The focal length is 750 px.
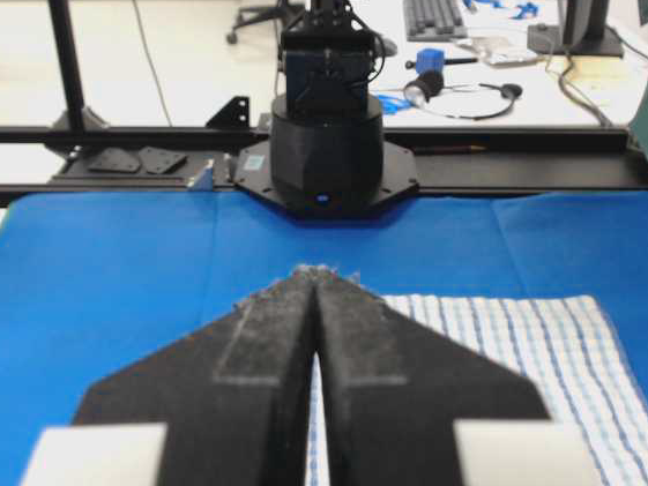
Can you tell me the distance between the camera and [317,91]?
0.757 m

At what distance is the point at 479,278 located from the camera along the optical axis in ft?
2.285

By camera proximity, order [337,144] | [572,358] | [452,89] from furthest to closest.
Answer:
[452,89] → [337,144] → [572,358]

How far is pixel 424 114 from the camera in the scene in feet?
3.644

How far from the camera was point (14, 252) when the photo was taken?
0.735m

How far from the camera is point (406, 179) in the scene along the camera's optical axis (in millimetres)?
842

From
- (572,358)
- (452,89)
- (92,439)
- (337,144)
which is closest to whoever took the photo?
(92,439)

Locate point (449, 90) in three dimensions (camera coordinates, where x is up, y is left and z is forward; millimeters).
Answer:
(242, -200, 1200)

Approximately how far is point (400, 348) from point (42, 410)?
502 mm

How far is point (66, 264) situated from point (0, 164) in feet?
1.207

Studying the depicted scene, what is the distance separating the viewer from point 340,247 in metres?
0.744

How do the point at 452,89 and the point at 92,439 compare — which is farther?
the point at 452,89

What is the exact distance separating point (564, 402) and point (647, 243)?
28.2cm

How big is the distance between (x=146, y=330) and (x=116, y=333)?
0.024 m

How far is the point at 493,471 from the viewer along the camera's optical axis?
73mm

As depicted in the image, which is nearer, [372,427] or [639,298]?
[372,427]

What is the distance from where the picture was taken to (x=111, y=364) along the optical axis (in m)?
0.586

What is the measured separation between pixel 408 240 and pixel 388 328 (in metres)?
0.654

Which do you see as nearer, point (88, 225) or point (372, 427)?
point (372, 427)

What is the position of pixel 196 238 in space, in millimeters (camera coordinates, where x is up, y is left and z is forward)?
(5, 128, 759)

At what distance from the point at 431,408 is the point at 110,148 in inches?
36.81

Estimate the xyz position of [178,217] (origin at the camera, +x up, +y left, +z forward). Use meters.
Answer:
(0.027, 0.155, 0.798)

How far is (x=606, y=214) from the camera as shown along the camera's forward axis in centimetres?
80.7
